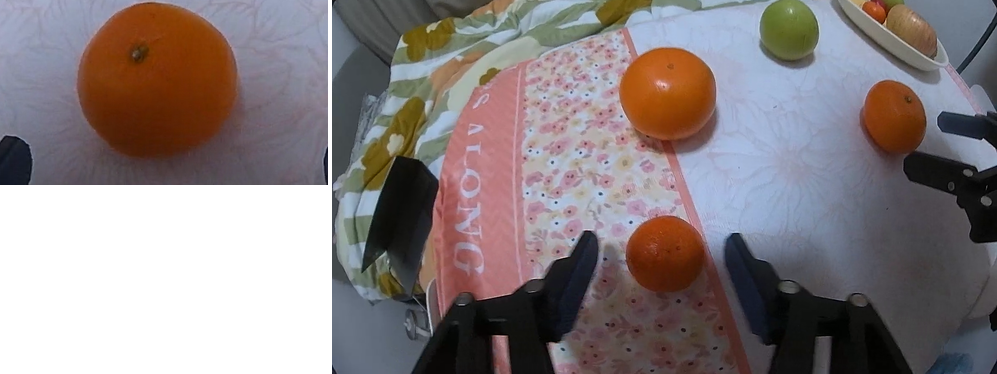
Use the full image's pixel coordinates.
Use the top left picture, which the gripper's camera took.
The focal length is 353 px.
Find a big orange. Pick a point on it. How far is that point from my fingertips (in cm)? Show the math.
Where the fingertips would meet: at (177, 140), depth: about 12.9 cm
Big orange: at (157, 79), depth: about 10.9 cm
Forward = object depth - fingertip depth = 10.9 - 12.9 = -2.0 cm
Right of the fingertips: about -0.6 cm
Down from the fingertips: about -2.5 cm
Straight-line distance = sqrt(forward^2 + right^2 + down^2) = sqrt((-2.0)^2 + (-0.6)^2 + (-2.5)^2) = 3.3 cm
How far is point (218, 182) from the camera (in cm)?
13.2
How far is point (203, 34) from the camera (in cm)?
11.8
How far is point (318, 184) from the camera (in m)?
0.127
